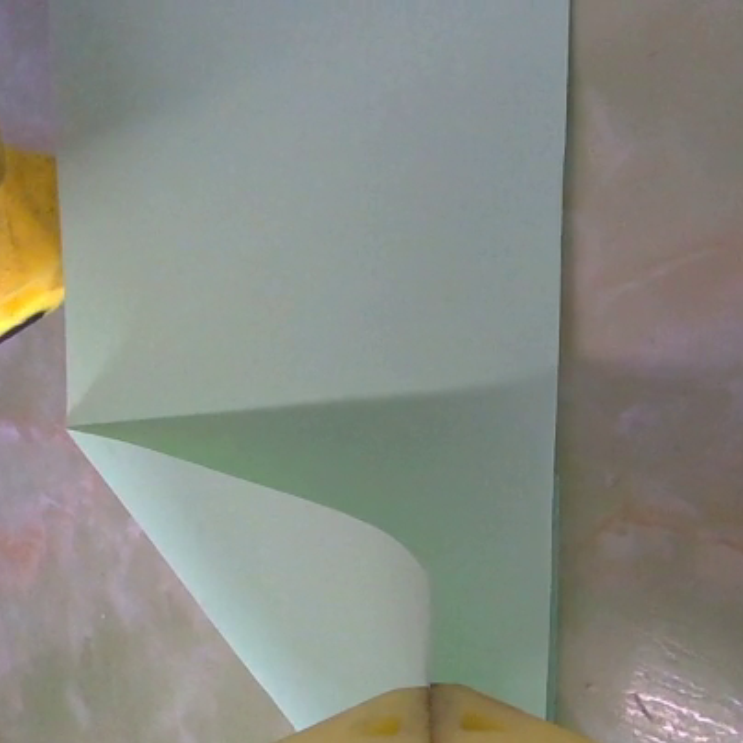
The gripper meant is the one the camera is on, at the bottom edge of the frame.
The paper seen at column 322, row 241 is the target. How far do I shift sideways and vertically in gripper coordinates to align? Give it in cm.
Left 2.0 cm; up 5.0 cm

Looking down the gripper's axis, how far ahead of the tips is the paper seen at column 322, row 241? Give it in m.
Approx. 0.070 m

